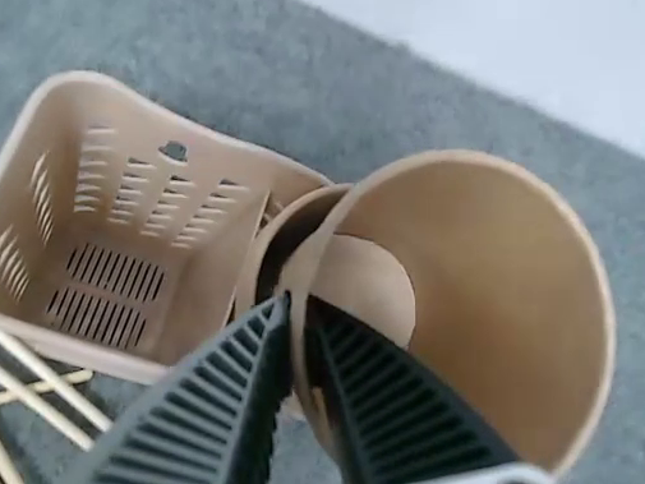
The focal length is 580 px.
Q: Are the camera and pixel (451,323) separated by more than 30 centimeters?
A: Nope.
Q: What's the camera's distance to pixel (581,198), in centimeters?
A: 49.8 centimeters.
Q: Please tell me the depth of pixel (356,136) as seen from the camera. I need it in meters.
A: 0.431 meters.
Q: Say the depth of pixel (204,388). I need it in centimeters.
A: 10.2 centimeters.
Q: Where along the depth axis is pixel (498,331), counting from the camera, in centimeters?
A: 18.1 centimeters.
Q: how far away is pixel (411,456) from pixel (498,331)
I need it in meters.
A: 0.104 meters.
